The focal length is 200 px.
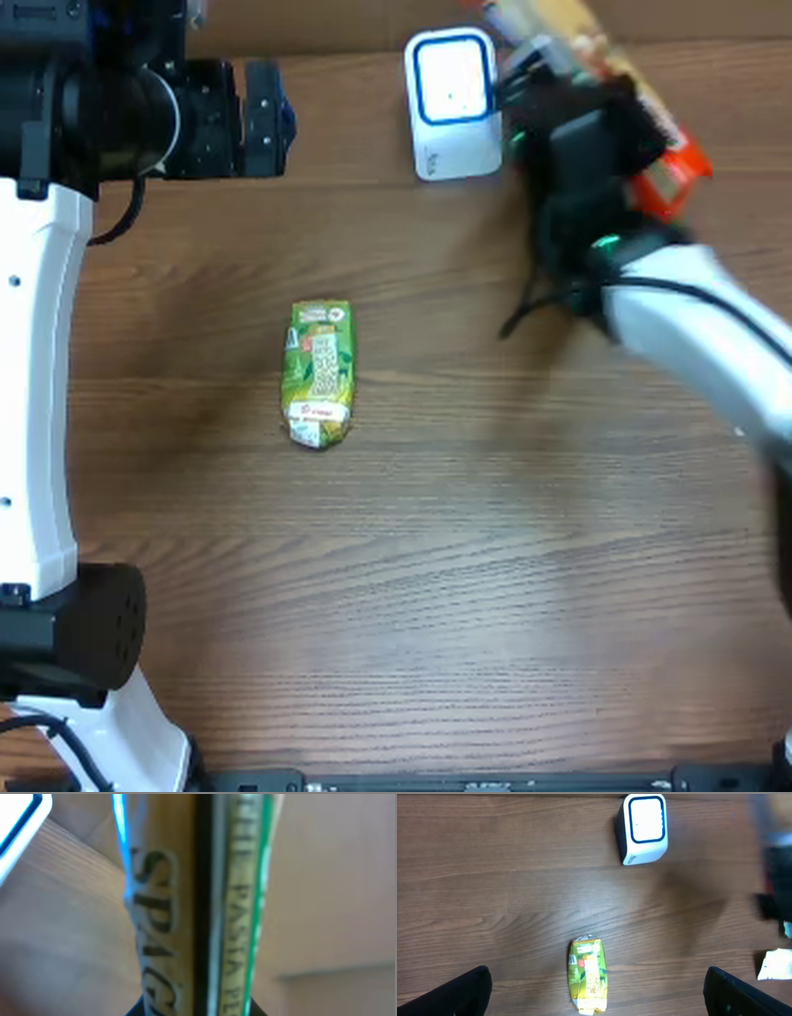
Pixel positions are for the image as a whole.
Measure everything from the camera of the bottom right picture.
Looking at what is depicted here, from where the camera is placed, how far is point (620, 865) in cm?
45.0

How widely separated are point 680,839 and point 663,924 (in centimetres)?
21.1

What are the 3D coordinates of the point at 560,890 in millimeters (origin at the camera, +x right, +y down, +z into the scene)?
(-71, -30, 421)

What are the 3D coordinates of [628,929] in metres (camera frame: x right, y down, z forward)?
(0.073, 0.051, 0.433)

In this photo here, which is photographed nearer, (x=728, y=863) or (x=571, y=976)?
(x=571, y=976)

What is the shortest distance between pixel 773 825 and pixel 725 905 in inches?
10.95

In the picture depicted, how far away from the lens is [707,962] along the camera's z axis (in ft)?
1.479

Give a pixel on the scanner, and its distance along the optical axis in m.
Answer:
(645, 826), 0.390 m

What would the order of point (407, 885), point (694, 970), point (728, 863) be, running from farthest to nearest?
point (728, 863) → point (694, 970) → point (407, 885)

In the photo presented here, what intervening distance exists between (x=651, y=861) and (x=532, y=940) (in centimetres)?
30.6

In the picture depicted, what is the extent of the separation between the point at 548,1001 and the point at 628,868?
319 mm

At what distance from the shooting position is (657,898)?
45.4 cm

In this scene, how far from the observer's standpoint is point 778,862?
202mm

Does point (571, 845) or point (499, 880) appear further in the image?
point (571, 845)

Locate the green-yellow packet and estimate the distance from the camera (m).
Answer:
[588, 976], 0.370 m

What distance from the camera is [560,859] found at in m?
0.431

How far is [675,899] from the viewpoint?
0.460 meters

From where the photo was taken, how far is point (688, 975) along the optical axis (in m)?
0.439

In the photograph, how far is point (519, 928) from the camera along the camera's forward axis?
15.64 inches
